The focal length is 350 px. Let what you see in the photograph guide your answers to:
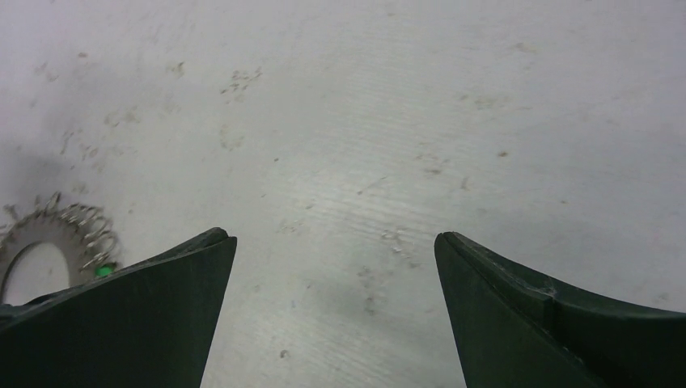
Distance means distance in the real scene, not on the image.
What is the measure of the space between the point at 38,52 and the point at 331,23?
0.33 meters

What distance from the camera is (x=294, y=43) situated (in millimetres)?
276

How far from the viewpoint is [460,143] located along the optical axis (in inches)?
8.72

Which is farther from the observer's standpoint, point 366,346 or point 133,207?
point 133,207

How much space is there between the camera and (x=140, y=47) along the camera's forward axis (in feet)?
1.06

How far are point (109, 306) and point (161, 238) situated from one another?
21.8 centimetres

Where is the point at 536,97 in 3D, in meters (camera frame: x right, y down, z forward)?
(0.121, -0.059, 0.215)

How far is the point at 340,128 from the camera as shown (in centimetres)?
24.7

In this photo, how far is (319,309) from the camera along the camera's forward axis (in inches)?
8.76

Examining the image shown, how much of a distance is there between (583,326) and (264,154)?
228 millimetres

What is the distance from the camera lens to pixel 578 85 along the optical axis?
0.688 ft

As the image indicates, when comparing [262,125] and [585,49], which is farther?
[262,125]

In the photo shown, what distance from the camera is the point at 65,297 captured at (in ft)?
0.22

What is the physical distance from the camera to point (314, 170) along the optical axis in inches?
9.66

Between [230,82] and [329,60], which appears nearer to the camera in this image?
[329,60]

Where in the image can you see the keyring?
[57, 229]

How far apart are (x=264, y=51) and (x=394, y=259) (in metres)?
0.19

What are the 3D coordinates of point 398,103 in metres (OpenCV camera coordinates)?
(0.039, -0.061, 0.239)
